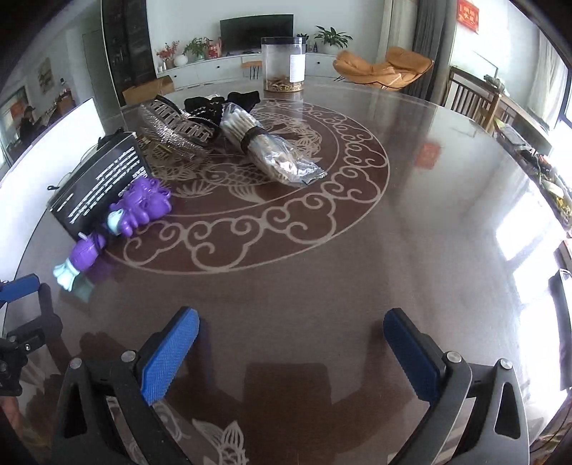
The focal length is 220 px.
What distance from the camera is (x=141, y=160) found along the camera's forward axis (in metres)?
0.159

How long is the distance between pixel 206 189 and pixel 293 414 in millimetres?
173

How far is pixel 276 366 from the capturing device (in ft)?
0.324

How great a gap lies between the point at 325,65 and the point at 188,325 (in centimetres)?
317.9

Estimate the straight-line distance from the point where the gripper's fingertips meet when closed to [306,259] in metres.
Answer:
0.030

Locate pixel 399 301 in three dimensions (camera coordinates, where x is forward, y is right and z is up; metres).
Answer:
(0.119, 0.067, -0.034)

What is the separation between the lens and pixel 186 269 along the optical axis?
0.425 feet

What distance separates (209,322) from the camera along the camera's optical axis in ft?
0.364

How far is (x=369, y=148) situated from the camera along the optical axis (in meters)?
0.219

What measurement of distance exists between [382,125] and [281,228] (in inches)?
9.83

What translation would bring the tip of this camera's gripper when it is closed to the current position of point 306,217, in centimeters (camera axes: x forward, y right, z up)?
(2.6, 1.1, 5.6)

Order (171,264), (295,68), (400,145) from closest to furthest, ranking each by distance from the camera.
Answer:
1. (171,264)
2. (400,145)
3. (295,68)

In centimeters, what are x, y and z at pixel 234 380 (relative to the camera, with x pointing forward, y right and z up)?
(9.3, -2.8, -6.8)

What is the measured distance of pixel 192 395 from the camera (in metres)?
0.086

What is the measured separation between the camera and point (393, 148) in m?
0.227

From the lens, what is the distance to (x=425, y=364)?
0.204 ft

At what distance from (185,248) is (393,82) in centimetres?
216.3

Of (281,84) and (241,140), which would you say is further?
(281,84)

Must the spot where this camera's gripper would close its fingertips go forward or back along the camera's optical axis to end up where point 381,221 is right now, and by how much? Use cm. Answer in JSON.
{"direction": "forward", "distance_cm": 2.6}

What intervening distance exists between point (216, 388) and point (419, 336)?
0.099 metres

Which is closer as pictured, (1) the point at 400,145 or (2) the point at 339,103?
(1) the point at 400,145

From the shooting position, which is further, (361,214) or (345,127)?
(345,127)

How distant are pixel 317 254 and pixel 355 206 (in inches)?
2.17

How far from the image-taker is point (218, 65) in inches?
83.01

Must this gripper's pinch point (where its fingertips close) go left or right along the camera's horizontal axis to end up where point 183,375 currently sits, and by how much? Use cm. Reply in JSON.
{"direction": "left", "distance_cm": 5.8}

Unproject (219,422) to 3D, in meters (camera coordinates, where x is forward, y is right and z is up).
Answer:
(0.079, -0.035, -0.088)

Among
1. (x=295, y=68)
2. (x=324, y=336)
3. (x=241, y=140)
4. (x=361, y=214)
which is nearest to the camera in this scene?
(x=324, y=336)
